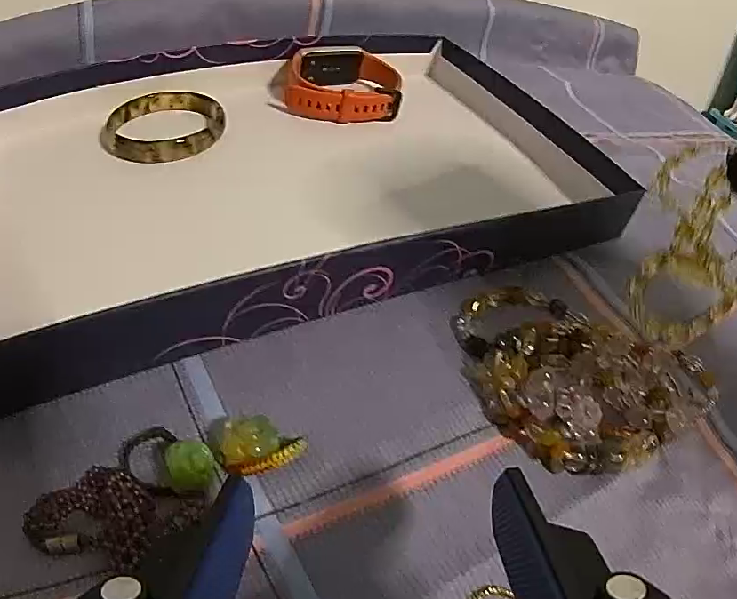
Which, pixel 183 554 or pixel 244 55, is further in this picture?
pixel 244 55

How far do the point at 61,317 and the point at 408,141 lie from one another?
0.642 feet

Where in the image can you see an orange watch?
[339,83]

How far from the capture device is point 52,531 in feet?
0.388

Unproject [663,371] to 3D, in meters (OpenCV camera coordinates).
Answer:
(0.121, 0.027, 0.198)

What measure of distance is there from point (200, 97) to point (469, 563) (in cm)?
25.6

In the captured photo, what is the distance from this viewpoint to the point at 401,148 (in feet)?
0.918

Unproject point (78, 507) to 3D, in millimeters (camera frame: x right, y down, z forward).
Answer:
(-79, 55, 125)

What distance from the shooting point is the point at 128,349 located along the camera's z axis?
15.1cm

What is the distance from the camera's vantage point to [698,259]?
0.158 meters

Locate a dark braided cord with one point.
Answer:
[93,509]

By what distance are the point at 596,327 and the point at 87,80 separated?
28.1cm

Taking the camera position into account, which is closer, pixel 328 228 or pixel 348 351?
pixel 348 351

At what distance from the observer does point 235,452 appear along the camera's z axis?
14.1 centimetres

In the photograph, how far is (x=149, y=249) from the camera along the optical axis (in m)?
0.199

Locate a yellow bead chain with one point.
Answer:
(697, 251)

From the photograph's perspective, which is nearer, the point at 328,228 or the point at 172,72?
the point at 328,228

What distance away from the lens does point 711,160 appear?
0.377m

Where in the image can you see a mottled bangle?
[165,124]

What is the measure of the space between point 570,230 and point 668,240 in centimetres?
8.9

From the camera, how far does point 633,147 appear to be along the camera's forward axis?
0.351 m
